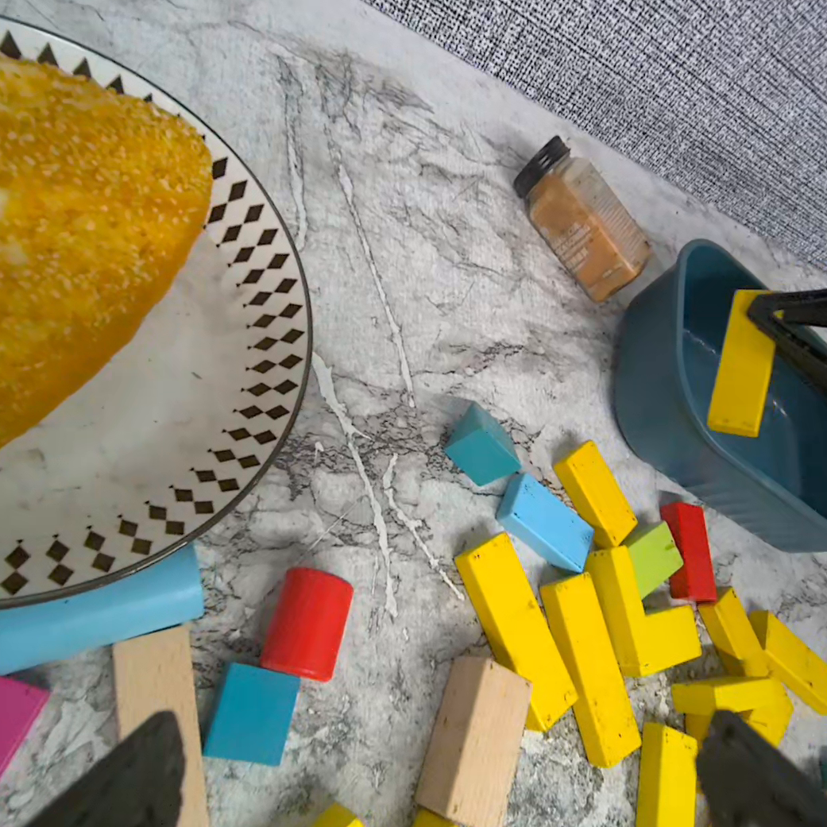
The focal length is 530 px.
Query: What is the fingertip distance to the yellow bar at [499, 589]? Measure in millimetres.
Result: 178 millimetres
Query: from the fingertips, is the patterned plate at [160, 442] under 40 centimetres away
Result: Yes
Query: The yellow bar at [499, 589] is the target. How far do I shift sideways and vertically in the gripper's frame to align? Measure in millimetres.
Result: 33 millimetres to the right; 98 millimetres down
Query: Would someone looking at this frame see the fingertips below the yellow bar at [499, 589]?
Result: Yes
